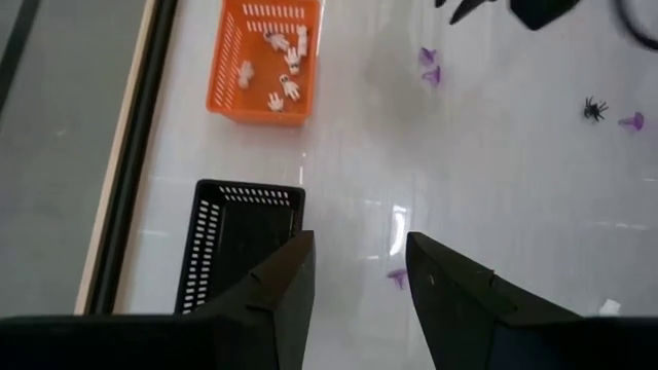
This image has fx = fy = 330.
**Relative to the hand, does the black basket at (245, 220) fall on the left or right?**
Looks like left.

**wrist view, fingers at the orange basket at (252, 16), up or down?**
Up.

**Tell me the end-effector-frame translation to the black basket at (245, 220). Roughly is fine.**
The gripper should go 111 mm left, 110 mm down and 250 mm forward.

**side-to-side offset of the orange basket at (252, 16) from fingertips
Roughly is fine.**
Around 111 mm left.

